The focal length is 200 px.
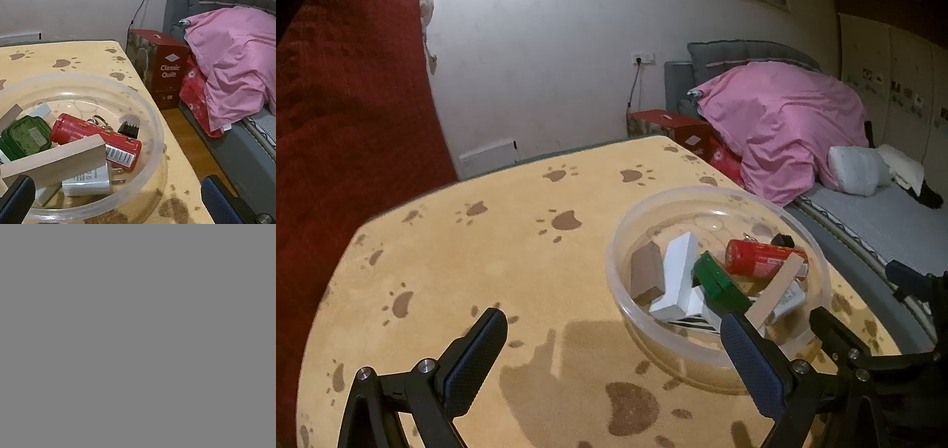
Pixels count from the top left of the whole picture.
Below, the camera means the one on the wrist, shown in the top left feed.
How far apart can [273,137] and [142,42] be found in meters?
1.07

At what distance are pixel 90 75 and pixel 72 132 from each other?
0.14 meters

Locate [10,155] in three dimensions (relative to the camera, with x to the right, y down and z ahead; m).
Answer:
(-0.110, 0.037, 0.148)

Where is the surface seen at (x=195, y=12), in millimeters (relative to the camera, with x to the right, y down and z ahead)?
(499, -840, 1523)

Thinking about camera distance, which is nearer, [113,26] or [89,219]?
[89,219]

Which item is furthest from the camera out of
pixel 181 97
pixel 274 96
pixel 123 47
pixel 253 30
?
pixel 123 47

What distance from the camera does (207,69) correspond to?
123.8cm

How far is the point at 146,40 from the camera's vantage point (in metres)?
1.38

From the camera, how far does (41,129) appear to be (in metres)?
0.19

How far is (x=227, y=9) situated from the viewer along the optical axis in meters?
1.45

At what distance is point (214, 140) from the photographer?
1191 millimetres

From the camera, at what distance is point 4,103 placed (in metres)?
0.24

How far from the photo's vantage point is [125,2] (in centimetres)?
155.3

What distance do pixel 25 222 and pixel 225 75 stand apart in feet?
3.80

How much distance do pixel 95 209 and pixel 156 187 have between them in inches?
3.12

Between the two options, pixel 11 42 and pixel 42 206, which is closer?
pixel 42 206

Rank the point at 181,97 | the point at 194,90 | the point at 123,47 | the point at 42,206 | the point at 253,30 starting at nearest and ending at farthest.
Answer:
the point at 42,206 → the point at 253,30 → the point at 194,90 → the point at 181,97 → the point at 123,47

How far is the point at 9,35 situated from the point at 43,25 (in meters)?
0.33

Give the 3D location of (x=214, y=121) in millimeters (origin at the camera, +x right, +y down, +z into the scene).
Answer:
(452, 53, 1137)

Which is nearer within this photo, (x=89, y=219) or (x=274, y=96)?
(x=89, y=219)

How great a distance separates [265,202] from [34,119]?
104.6 cm

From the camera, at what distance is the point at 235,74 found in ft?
3.32

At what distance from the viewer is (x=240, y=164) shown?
0.97 metres
